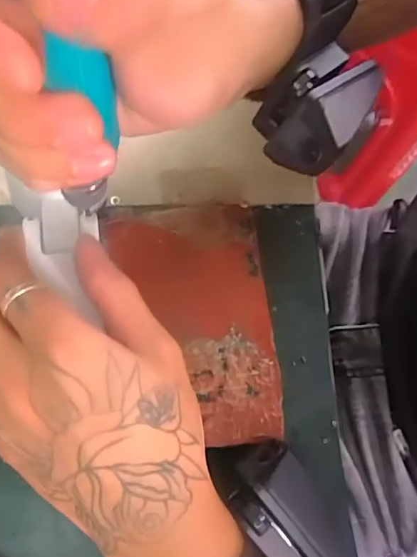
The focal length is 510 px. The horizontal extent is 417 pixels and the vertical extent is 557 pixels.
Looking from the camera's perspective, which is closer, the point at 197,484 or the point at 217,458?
the point at 197,484

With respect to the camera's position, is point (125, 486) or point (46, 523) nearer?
point (125, 486)

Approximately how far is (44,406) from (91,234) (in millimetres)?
94

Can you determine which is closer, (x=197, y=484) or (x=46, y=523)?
(x=197, y=484)

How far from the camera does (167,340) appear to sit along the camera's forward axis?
227mm

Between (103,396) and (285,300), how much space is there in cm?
17.1

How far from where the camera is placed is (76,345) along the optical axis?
0.198 m

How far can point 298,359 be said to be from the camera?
32.9 cm

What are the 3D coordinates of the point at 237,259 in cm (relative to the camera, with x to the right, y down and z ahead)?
(1.2, -0.7, 29.9)

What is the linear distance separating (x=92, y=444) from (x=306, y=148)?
15.9 cm

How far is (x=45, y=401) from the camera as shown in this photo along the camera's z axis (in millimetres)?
192

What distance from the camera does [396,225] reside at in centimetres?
49.7

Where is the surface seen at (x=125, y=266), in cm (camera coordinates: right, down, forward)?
(-4.8, -0.4, 28.3)

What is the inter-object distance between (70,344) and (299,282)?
0.185 meters

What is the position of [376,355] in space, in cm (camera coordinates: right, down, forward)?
(12.5, 6.6, 43.7)

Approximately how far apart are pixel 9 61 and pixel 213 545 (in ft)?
0.614

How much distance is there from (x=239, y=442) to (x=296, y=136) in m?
0.147

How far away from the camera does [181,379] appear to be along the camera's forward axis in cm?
21.9

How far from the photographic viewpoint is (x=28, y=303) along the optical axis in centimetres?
20.1

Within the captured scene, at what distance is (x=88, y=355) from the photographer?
19.8 centimetres

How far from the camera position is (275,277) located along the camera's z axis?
0.345 m
